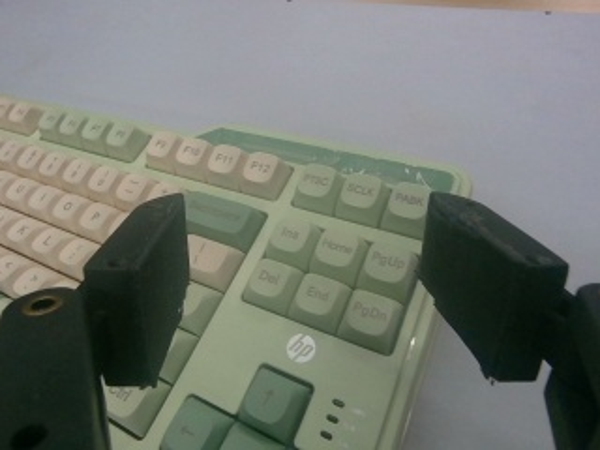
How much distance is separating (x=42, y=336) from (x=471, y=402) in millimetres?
141

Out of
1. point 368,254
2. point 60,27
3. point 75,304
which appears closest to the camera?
point 75,304

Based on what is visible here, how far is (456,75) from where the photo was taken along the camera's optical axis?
259 millimetres

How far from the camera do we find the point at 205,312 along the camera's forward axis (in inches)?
5.89

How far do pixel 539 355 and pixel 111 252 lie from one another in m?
0.08

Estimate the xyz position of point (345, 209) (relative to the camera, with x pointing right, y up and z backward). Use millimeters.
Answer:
(18, 6, -161)

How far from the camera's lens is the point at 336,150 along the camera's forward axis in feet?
0.61

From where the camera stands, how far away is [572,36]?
26.7cm

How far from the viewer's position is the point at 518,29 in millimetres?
281

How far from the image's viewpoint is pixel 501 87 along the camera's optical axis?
24.7cm

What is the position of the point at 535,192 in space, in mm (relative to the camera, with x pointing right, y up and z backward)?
(110, 15, -197)

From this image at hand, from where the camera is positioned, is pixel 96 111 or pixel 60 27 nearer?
pixel 96 111

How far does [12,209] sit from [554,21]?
35.2 cm

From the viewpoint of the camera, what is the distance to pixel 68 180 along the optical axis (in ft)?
0.65

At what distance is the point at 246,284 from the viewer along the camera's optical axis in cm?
15.4

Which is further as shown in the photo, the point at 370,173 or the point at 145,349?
the point at 370,173

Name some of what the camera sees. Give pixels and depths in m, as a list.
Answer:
- navigation keys (334, 272): 0.147 m
- logo (300, 347): 0.139 m

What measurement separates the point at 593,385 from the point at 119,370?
7.7 cm
